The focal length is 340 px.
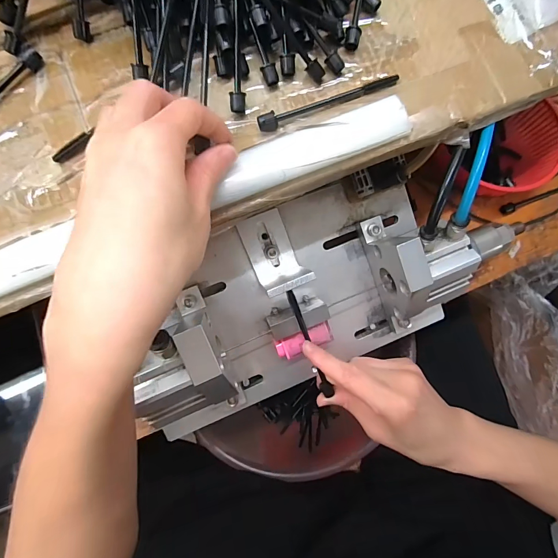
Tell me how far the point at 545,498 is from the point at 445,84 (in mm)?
341

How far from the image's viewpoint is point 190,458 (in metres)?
0.493

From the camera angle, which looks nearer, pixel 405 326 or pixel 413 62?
pixel 413 62

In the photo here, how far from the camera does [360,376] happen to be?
9.97 inches

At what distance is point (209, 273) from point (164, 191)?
6.20 inches

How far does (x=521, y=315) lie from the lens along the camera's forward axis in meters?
0.602

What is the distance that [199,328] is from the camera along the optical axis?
0.233 m

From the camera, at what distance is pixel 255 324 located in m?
0.306

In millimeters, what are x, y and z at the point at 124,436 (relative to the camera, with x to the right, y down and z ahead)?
(-80, 82, 190)

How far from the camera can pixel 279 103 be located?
0.224 m

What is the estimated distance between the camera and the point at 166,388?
239 millimetres

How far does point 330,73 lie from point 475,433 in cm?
29.6

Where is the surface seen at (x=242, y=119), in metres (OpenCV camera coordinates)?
(-0.023, -0.106, 0.225)

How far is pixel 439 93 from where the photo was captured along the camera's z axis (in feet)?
0.730

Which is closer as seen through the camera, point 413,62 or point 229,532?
point 413,62

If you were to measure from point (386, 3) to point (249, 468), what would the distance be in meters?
0.531

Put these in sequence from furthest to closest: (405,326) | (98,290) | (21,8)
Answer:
(405,326), (21,8), (98,290)

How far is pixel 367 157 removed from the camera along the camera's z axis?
21.9 cm

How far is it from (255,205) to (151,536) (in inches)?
17.48

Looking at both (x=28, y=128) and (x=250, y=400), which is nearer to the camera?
(x=28, y=128)

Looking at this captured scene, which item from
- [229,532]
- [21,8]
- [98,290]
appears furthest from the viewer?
[229,532]

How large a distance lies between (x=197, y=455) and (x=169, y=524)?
7.8 centimetres

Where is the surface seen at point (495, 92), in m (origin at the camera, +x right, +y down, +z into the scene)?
(0.150, -0.129, 0.222)
